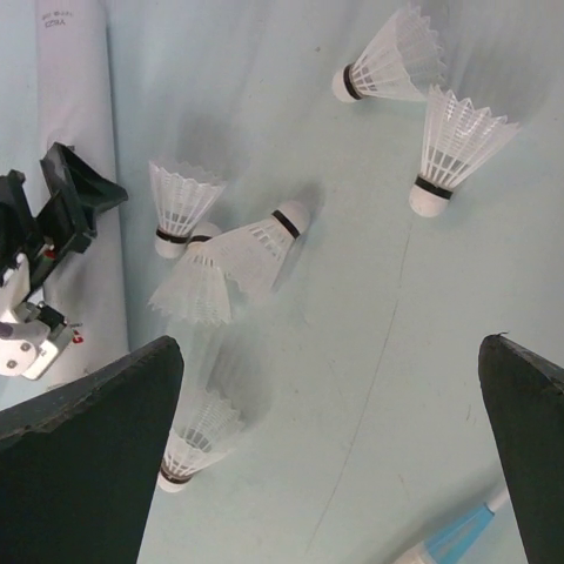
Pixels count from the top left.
Q: Hit the white shuttlecock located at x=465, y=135 sideways toward the farthest side edge of the frame. Which way is that, left or right?
[A] left
[B] right
A: A
Q: If the items were numbered upward starting from the bottom of the picture, which of the white shuttlecock or the white tube gets the larger number?
[A] the white tube
[B] the white shuttlecock
A: B
Q: Which way should the white shuttlecock slide to reach the nearer side edge of the photo, right or left?
[A] left
[B] right
A: B
Q: Pushing the white tube rightward: does that bring it nearer the image centre?
[A] no
[B] yes
A: B
